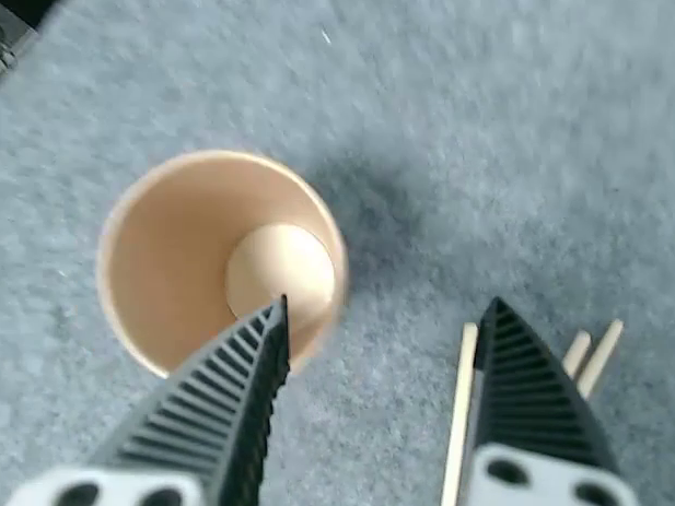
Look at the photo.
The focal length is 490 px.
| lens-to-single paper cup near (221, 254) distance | 9.0 inches |
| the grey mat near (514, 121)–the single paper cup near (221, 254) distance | 5.9 inches |
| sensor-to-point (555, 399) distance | 3.7 inches |
